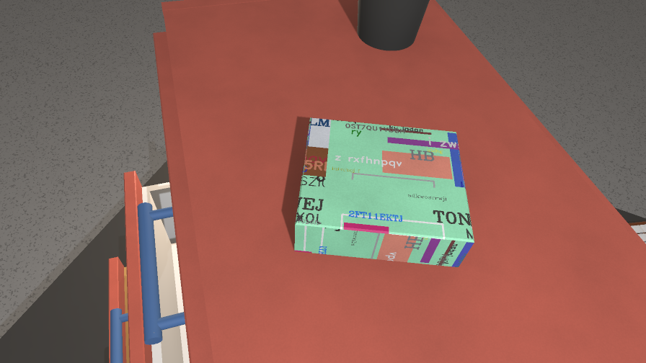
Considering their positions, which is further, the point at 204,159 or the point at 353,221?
the point at 204,159

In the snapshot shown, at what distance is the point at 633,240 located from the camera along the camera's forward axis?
9.50 inches

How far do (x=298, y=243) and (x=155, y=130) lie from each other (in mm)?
1730

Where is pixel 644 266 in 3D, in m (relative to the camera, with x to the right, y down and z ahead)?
(0.171, 0.045, 0.231)

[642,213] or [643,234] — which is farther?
[642,213]

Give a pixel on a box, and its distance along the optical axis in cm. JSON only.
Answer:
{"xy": [383, 194], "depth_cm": 21.7}

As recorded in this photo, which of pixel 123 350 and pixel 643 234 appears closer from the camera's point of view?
pixel 123 350

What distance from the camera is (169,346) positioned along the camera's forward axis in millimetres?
427

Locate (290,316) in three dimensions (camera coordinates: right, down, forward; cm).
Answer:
(-1.5, 6.3, 20.3)

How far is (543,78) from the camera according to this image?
217.7 centimetres

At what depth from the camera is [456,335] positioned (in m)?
0.201

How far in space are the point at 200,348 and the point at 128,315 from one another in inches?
8.10

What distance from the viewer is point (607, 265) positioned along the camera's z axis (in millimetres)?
230

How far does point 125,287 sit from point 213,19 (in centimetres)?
40.3

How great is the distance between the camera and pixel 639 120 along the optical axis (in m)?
2.016

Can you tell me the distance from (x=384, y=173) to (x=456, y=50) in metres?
0.173

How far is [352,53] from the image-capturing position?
0.335 metres

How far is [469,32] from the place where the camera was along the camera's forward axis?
239.7cm
